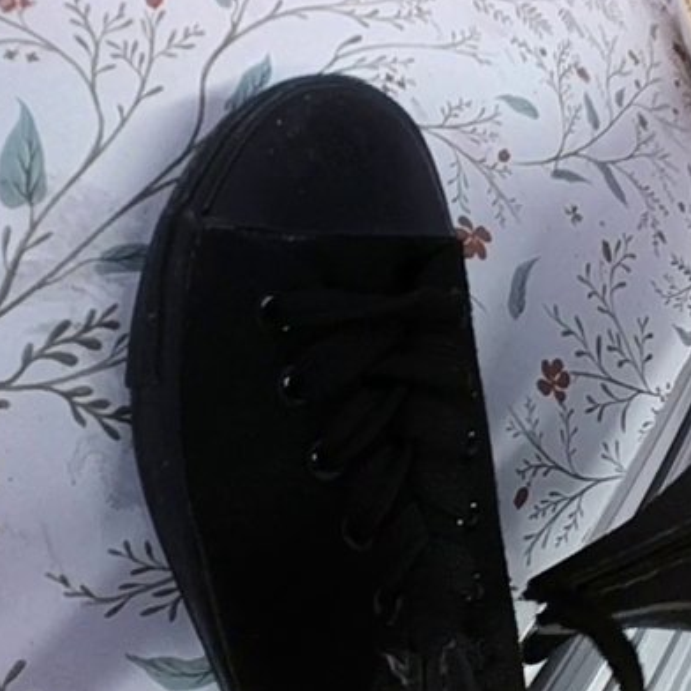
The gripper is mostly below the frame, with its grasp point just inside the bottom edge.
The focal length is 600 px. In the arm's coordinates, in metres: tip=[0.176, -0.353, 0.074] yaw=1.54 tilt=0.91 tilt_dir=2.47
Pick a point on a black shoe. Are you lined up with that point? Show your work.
Black shoe: at (312, 443)
Spot straight below the gripper: (329, 636)
Gap right in the image: about -0.006 m
Gap up in the image: about 0.042 m
Image right, in the arm's axes = (cos(yaw), sin(yaw)) = (cos(1.54), sin(1.54)) = (0.031, 1.000)
Image up, in the arm's axes = (-sin(yaw), cos(yaw)) = (-1.000, 0.031)
Move = gap right * image right + gap up * image up = -0.006 * (0.031, 1.000) + 0.042 * (-1.000, 0.031) = (-0.042, -0.005) m
Goal = tip + move = (0.176, -0.353) + (-0.042, -0.005) = (0.134, -0.358) m
Distance to move = sqrt((-0.042)^2 + (-0.005)^2) = 0.042 m
Lined up (within 0.02 m)? 0.042 >= 0.02, so no
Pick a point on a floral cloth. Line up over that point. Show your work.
Floral cloth: at (46, 87)
Spot straight below the gripper: (329, 636)
Gap right in the image: about -0.079 m
Gap up in the image: about 0.134 m
Image right, in the arm's axes = (cos(yaw), sin(yaw)) = (cos(1.54), sin(1.54)) = (0.031, 1.000)
Image up, in the arm's axes = (-sin(yaw), cos(yaw)) = (-1.000, 0.031)
Move = gap right * image right + gap up * image up = -0.079 * (0.031, 1.000) + 0.134 * (-1.000, 0.031) = (-0.136, -0.075) m
Goal = tip + move = (0.176, -0.353) + (-0.136, -0.075) = (0.040, -0.428) m
Distance to move = sqrt((-0.136)^2 + (-0.075)^2) = 0.155 m
Lined up before moving (within 0.02 m)? 0.155 >= 0.02, so no
